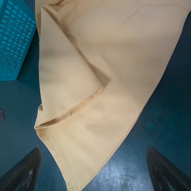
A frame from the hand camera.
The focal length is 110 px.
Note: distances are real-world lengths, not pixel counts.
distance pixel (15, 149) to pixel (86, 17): 15.2 in
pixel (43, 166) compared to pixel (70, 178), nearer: pixel (70, 178)
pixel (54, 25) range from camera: 9.0 in
